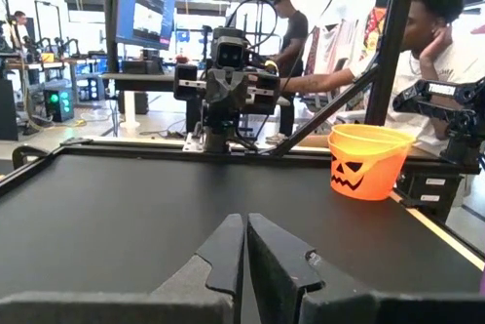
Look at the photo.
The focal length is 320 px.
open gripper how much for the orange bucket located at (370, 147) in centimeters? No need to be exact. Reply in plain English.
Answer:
Probably around 12 cm.
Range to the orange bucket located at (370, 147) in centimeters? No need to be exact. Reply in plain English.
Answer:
54 cm or so.
